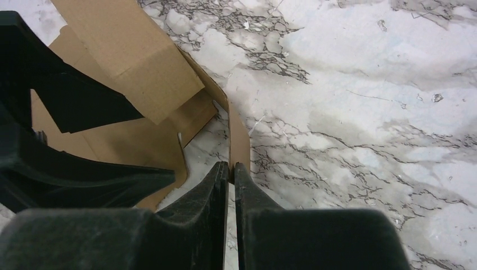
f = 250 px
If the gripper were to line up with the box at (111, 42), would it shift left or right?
Left
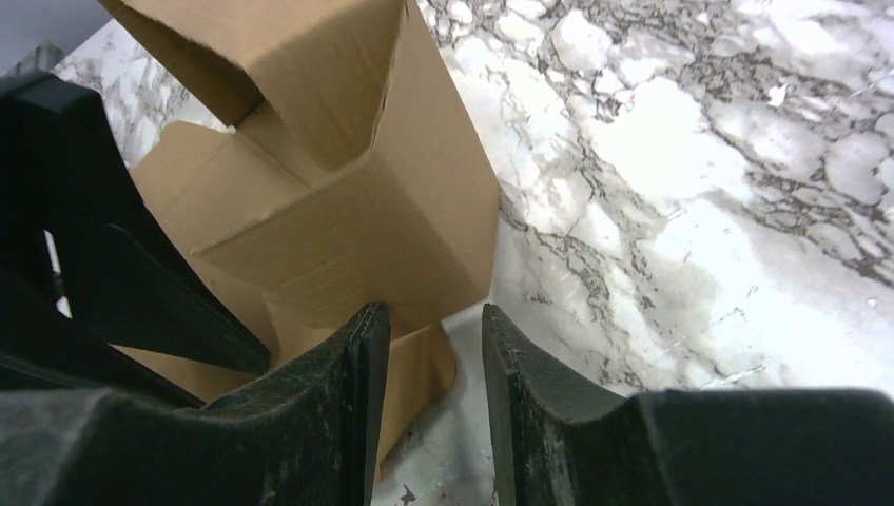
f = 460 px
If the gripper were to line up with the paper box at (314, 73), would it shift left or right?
Left
